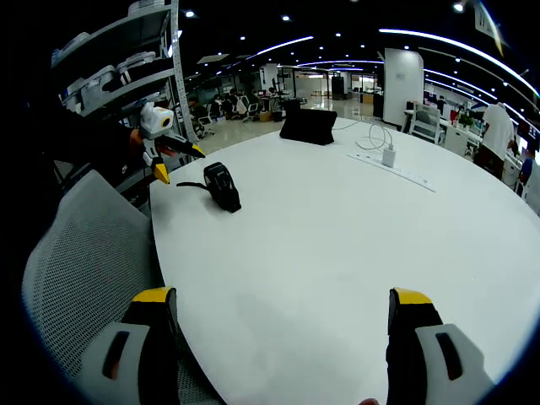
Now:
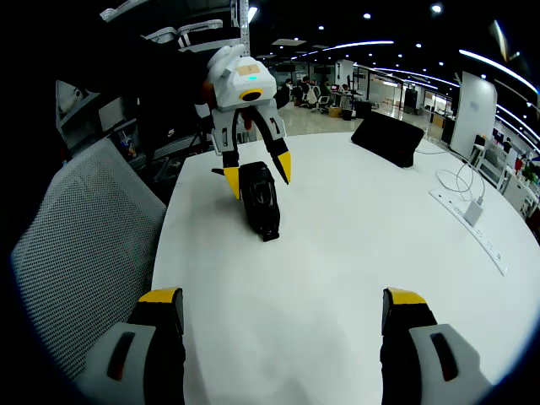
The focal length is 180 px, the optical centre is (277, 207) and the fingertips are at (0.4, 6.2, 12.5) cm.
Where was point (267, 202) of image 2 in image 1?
[228, 185]
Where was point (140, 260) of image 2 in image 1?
[137, 266]
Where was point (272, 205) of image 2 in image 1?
[232, 187]
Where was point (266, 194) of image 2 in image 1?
[226, 180]
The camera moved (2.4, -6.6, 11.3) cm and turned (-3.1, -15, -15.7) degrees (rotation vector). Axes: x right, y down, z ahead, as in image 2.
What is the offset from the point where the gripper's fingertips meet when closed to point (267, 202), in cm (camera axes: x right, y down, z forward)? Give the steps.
In image 1: (228, 185)
Lens distortion: small
Without the rotation = (228, 185) rotated by (3.1, 15, 15.7) degrees = (284, 170)
Shift in y = 170 - 202 = -32 px
Pixels from centre = 170 - 207 = -37 px
Depth = (focal length · move down - pixels from centre · move ahead) / shift = (180 · (-6.6) - (-37) · 11.3) / (-32) = (-1188 - (-418.1)) / (-32) = -769.9 / (-32) = 24.1 cm
Right of the camera ≈ -1.2 cm
Down from the camera ≈ -0.6 cm
Offset = (right, down, depth) - fingertips = (-1.2, -0.6, 24.1) - (0.4, 6.2, 12.5) = (-1.6, -6.8, 11.6) cm
Would the fingertips close on that exact spot? no
